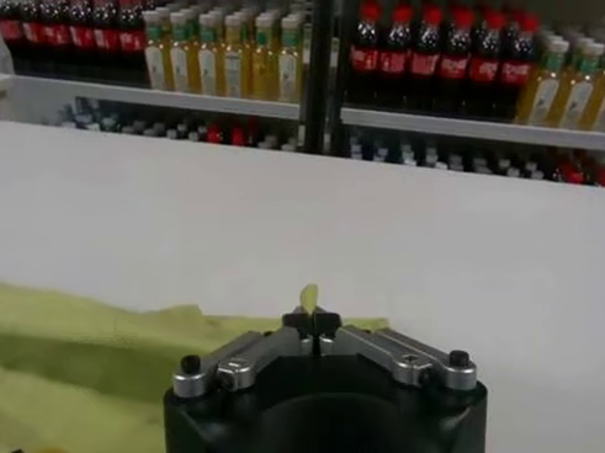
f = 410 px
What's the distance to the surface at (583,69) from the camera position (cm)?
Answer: 92.1 cm
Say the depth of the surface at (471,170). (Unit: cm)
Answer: 114.6 cm
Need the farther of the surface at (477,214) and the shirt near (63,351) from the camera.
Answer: The surface at (477,214)
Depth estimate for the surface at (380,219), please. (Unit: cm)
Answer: 45.0 cm
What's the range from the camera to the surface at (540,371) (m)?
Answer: 0.287 m
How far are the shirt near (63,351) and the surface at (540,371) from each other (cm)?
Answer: 33.1 cm
